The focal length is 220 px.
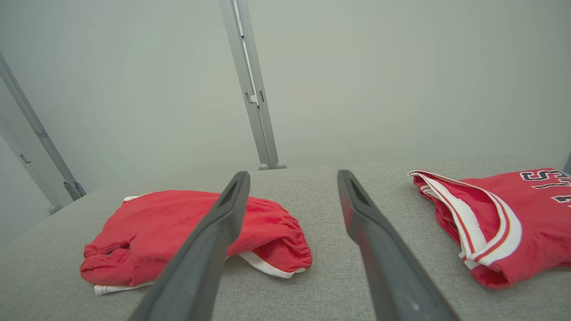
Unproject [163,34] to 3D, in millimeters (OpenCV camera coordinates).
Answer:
(-392, -404, 699)

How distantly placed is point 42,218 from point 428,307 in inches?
48.26

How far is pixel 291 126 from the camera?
0.76m

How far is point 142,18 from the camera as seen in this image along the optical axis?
0.69 m

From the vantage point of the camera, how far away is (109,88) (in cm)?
81.7

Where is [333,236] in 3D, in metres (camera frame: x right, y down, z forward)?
(0.062, 0.100, 0.283)

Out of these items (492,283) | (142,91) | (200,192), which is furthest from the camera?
(142,91)

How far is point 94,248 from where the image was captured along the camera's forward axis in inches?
12.72

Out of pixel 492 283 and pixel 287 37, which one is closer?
pixel 492 283

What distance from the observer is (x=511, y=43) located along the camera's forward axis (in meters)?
0.55

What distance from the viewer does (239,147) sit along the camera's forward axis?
0.83 metres

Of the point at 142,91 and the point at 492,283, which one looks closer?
the point at 492,283

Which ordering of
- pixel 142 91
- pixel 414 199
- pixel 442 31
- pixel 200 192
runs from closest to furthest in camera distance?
pixel 414 199 < pixel 200 192 < pixel 442 31 < pixel 142 91

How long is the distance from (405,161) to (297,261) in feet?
1.12

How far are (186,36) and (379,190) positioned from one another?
0.72 metres

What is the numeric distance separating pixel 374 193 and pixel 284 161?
1.633ft

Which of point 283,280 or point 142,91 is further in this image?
point 142,91

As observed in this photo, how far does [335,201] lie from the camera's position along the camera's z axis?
1.140 feet

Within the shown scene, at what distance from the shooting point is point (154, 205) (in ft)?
1.19

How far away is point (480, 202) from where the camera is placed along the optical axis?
0.836 ft

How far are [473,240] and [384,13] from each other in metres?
0.60

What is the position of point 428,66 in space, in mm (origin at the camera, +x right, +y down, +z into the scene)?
(401, -261, 609)

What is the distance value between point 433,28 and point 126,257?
2.697 ft
